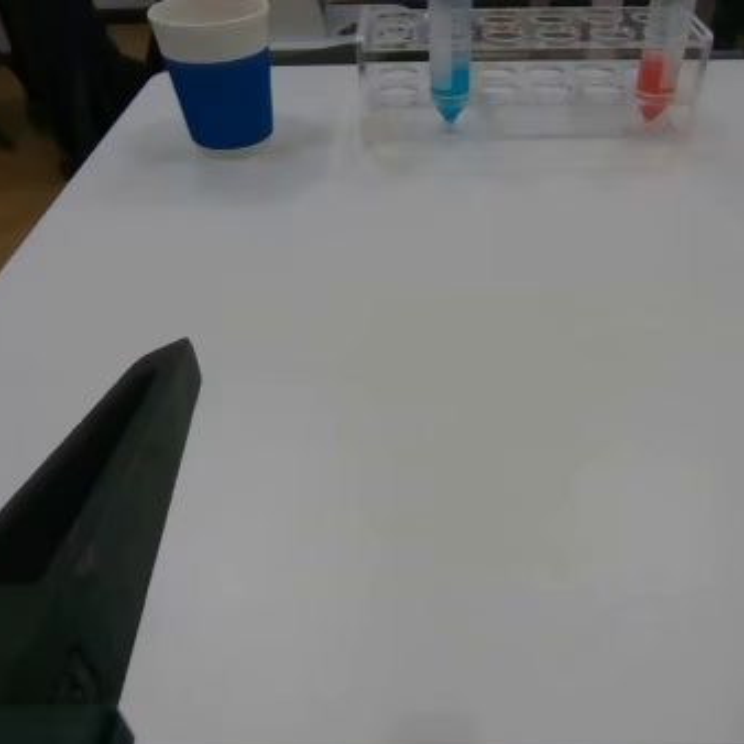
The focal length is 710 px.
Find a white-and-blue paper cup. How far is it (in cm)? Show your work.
Location: (210, 31)
Edge pixels: (172, 77), (269, 77)
Apparent span = 269 - 172 = 97 px
True span: about 6.2 cm
Depth = focal length * true span / apparent span = 710 * 6.2 / 97 = 45.4 cm
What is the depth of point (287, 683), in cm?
22.8
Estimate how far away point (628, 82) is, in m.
0.54
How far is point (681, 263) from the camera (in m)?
0.40
